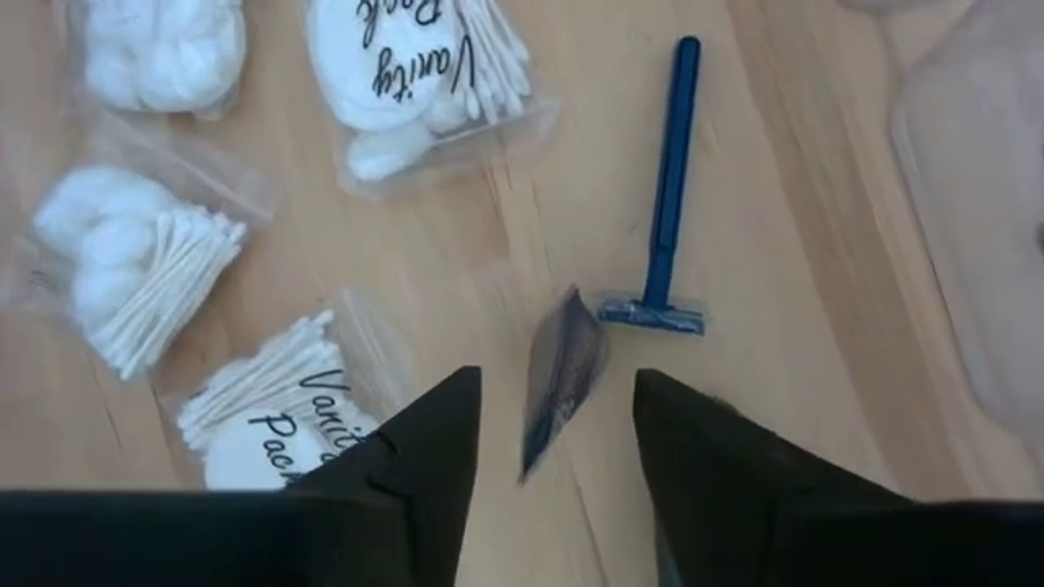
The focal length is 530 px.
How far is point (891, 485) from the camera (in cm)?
19.9
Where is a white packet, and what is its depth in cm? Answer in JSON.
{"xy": [150, 212], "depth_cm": 22.8}
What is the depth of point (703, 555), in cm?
7.6
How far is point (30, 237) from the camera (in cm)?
23.2
